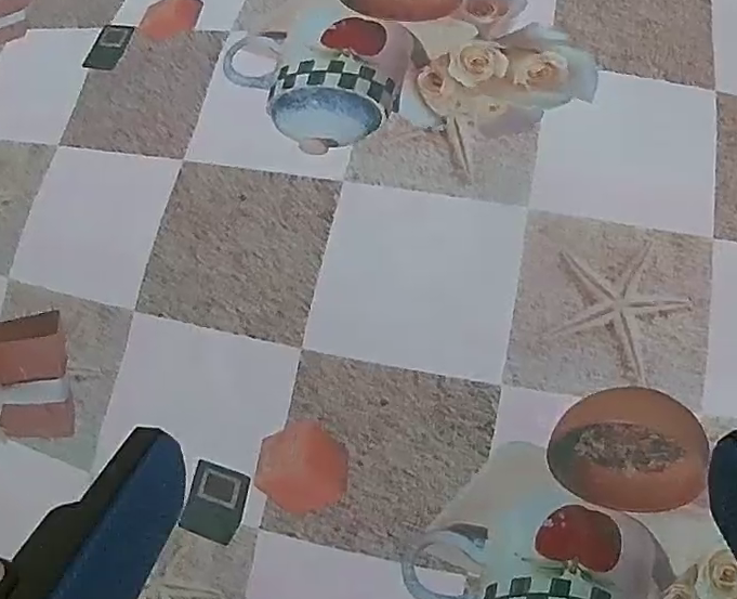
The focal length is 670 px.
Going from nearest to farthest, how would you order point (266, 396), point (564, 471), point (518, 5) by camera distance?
point (564, 471), point (266, 396), point (518, 5)

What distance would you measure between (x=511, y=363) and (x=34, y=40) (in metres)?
0.271

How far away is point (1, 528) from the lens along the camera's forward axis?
0.219 m

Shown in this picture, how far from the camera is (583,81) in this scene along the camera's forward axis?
0.751 ft

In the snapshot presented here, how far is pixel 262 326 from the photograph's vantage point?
225mm

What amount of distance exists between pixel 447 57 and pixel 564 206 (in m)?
0.075

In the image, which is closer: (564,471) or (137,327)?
(564,471)

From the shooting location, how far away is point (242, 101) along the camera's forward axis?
25.1 centimetres

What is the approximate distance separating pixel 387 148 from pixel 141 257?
0.100 metres

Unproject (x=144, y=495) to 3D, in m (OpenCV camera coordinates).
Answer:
(-0.036, 0.031, 0.098)

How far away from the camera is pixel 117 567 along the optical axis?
8.7 cm

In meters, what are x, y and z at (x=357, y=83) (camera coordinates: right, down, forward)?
(-0.005, -0.081, 0.243)

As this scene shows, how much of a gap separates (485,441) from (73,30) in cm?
26.1

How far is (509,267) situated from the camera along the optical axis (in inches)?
8.50

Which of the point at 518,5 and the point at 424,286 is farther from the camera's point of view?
the point at 518,5

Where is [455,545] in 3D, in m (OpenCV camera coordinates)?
(0.025, 0.076, 0.194)

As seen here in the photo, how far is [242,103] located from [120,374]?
0.371ft

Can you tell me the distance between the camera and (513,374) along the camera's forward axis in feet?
0.677

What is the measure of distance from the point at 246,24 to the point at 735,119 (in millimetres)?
202

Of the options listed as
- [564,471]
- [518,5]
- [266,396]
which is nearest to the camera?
[564,471]

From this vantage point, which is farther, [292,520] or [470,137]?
[470,137]

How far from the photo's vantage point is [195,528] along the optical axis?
0.208 meters

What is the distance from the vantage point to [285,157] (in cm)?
24.1
